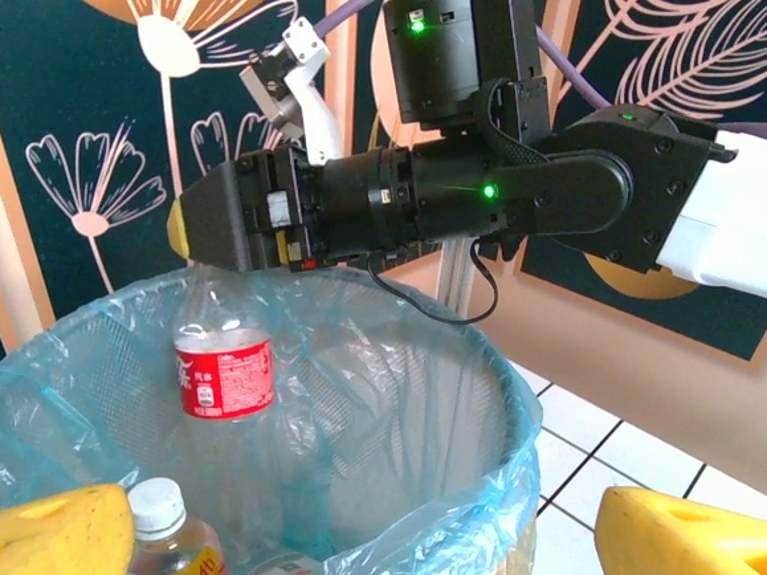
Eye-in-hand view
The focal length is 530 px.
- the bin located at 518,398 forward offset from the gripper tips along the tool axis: 14.5 cm
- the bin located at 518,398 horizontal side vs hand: Right
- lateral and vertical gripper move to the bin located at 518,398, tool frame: Right: 7.7 cm / down: 7.6 cm
